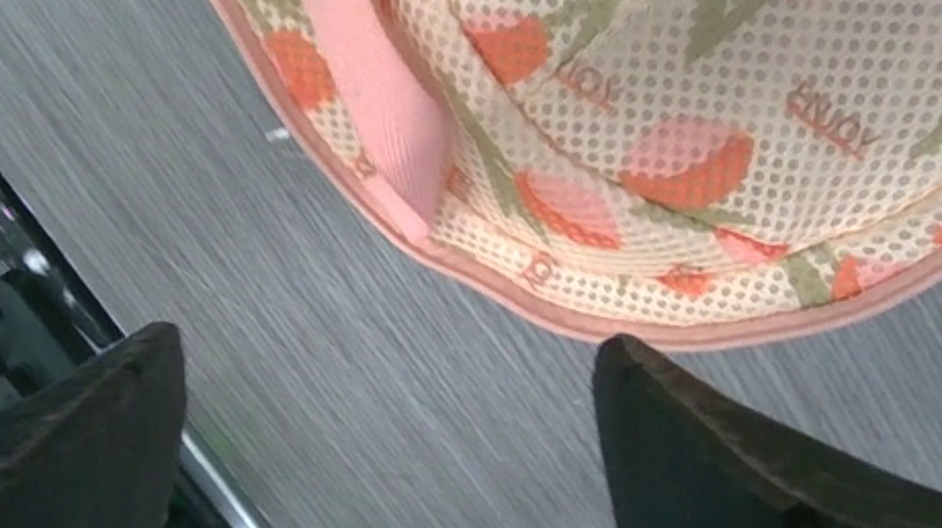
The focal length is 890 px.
Relative to my fingertips, how far to the side is the laundry bag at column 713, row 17?
Answer:
6.4 cm right or so.
Tell me the along-axis distance from the gripper's tips to the laundry bag.
Answer:
6.3 cm from the fingertips.
